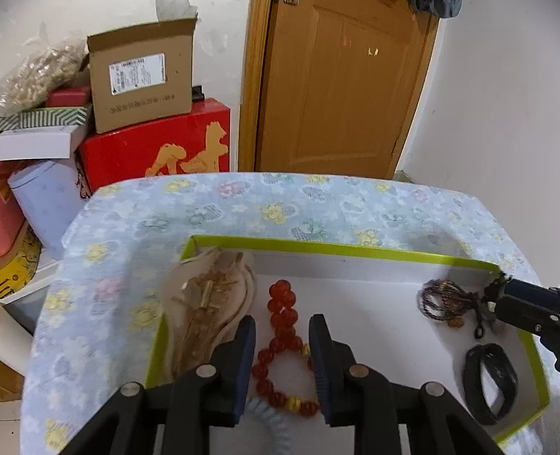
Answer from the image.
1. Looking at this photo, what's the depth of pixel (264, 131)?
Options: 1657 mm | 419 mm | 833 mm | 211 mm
833 mm
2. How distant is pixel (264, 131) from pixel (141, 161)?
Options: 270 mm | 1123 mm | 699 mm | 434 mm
434 mm
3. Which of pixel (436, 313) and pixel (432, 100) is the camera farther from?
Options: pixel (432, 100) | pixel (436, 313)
pixel (432, 100)
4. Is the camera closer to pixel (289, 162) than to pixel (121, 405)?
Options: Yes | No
No
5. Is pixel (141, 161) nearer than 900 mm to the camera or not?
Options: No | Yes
Yes
